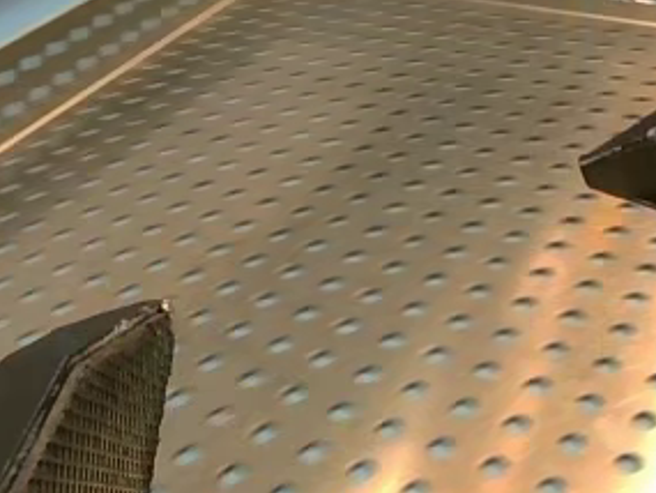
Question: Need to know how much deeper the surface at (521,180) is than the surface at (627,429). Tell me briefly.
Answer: The gap is 9.2cm.

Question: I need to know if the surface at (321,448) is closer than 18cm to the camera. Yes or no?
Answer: No.

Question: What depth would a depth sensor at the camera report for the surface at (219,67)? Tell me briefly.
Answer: Close to 43.4cm.

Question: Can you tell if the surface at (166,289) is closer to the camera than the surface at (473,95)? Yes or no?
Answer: Yes.

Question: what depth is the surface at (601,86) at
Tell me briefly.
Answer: Approximately 38.3cm.

